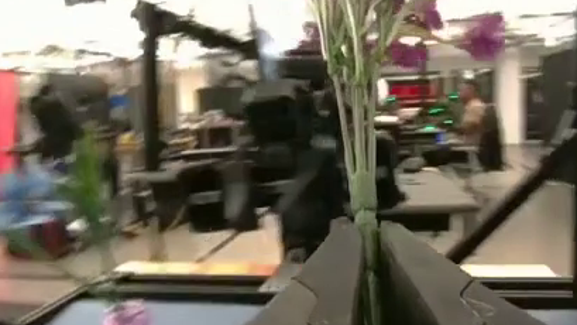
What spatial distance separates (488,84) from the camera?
326.2cm

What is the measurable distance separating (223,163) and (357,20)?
0.946 ft

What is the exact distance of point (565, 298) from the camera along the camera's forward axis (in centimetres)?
57.0

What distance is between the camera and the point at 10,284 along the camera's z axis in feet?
9.739

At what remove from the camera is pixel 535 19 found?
9.972 ft

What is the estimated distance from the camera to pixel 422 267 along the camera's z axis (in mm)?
77

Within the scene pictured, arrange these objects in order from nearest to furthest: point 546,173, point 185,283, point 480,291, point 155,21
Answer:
point 480,291, point 546,173, point 185,283, point 155,21

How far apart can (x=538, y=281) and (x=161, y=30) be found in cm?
94.1

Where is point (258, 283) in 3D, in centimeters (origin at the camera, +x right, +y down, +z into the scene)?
(-4.3, 18.3, 70.0)

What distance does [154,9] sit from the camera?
1.086 metres

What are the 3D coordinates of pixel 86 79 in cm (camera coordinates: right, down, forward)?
(-165.3, -68.2, 390.8)

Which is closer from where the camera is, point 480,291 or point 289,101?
point 480,291

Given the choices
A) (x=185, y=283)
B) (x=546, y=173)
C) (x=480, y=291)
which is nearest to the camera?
(x=480, y=291)

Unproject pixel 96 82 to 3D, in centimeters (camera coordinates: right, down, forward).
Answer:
(-157.8, -66.1, 392.0)

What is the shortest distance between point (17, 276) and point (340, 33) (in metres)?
3.580

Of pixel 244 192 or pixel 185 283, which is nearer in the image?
pixel 244 192

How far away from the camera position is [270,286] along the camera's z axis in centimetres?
66.9

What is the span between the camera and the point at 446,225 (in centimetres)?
98.5

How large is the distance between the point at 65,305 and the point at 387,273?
0.715 meters

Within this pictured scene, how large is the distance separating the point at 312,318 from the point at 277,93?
0.330 m

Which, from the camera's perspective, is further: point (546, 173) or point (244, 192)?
point (546, 173)

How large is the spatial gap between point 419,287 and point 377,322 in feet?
0.082

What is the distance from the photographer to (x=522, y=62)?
314.8 centimetres
